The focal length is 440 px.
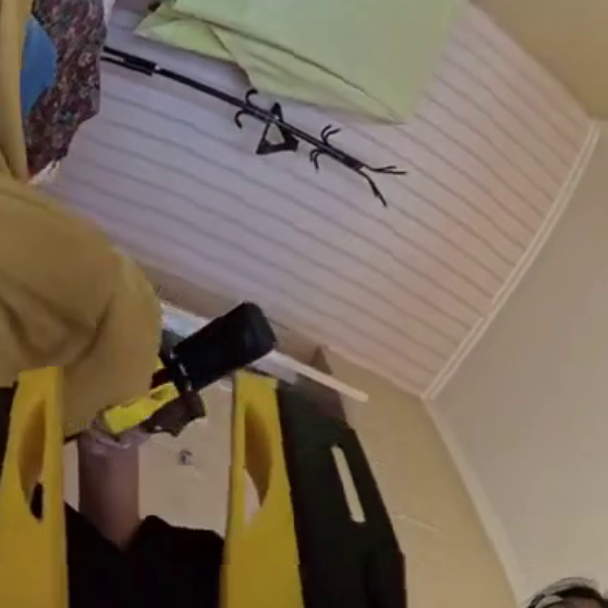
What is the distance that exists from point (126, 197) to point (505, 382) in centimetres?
209.6

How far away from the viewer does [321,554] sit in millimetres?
73

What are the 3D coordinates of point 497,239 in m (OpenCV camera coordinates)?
(1.039, -0.361, 2.303)

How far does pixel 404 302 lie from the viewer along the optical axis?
7.762ft

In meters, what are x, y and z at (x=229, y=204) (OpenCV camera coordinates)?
(-0.320, -0.456, 1.977)

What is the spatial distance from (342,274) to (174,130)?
104.0cm

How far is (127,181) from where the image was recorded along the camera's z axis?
182.9cm

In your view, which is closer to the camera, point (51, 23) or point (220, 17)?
point (51, 23)

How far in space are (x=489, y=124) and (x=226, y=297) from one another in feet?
5.11

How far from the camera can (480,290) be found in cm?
242.7

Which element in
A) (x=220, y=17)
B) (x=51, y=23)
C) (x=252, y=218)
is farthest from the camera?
(x=252, y=218)

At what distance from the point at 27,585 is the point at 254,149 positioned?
197.6 cm

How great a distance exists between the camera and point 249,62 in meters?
1.59

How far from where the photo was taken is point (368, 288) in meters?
2.29

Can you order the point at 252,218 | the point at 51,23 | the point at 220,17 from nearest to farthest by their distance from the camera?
the point at 51,23, the point at 220,17, the point at 252,218

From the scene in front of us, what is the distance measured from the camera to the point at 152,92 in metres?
1.68

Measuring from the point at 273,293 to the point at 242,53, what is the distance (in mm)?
1116

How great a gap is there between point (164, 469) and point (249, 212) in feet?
4.15

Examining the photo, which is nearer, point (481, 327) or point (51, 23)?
point (51, 23)

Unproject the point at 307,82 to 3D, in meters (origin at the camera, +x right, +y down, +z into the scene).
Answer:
(0.059, -0.862, 1.652)

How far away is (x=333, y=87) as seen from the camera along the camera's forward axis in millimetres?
1644

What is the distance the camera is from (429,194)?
2.12 metres
